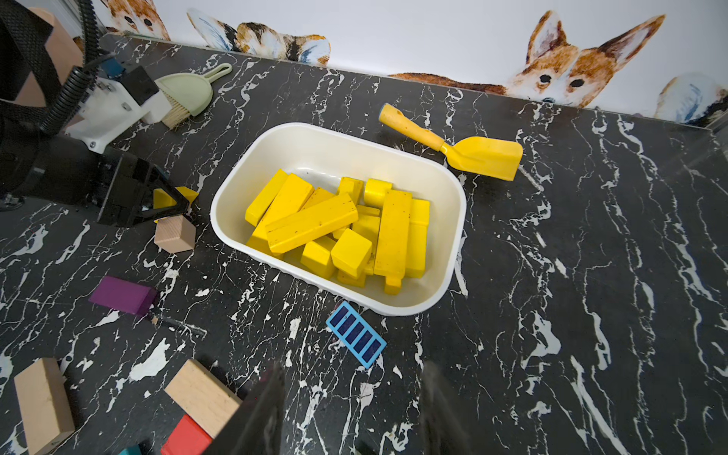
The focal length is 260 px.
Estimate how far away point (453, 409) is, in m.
0.070
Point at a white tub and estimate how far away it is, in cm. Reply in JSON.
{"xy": [322, 155], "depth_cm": 33.1}
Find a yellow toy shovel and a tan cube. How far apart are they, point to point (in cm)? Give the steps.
Yellow toy shovel: at (481, 155), depth ≈ 34.7 cm
Tan cube: at (175, 229), depth ≈ 28.6 cm
Offset across the image ≈ 38.6 cm
Depth offset = 34.7 - 28.6 = 6.1 cm
Straight-line distance = √(offset across the image² + depth offset²) = √(38.6² + 6.1²) = 39.1 cm
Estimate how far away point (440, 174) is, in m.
0.277
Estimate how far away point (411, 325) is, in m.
0.267
